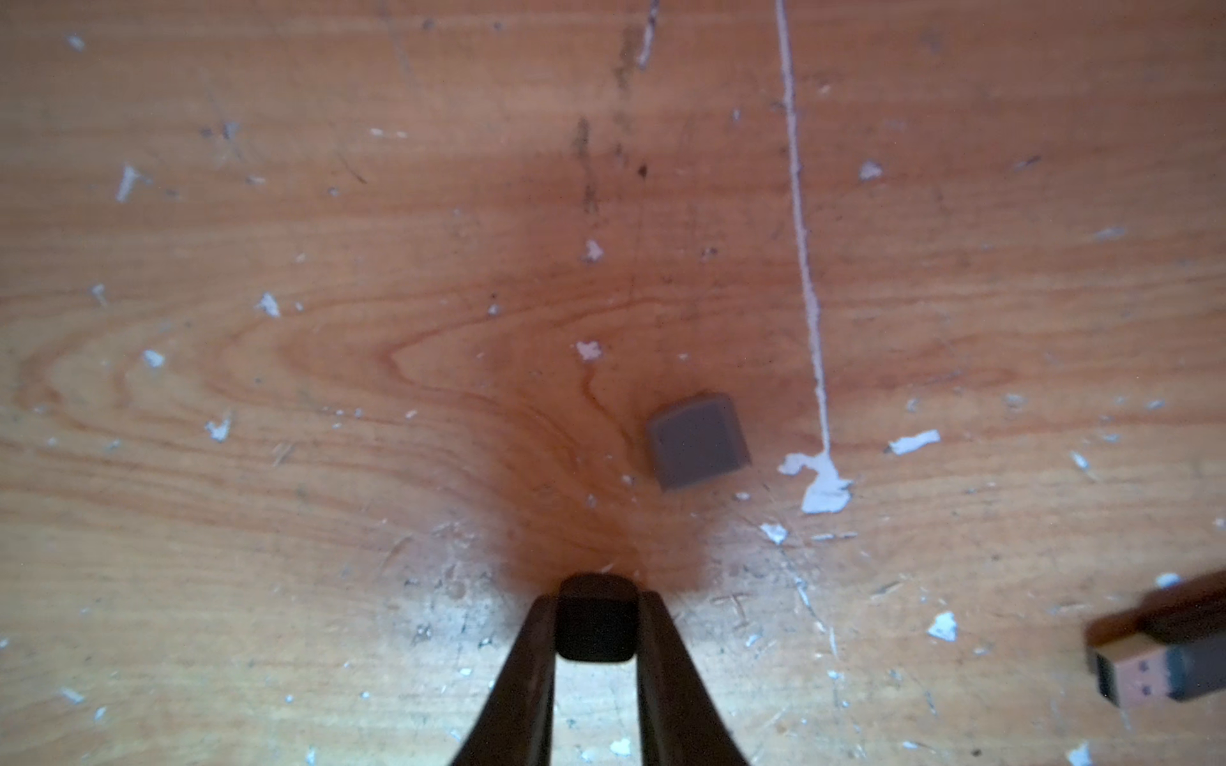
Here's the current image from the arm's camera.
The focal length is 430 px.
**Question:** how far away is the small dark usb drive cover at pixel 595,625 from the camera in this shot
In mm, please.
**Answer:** 92 millimeters

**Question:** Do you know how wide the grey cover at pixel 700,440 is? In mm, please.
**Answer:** 19 millimeters

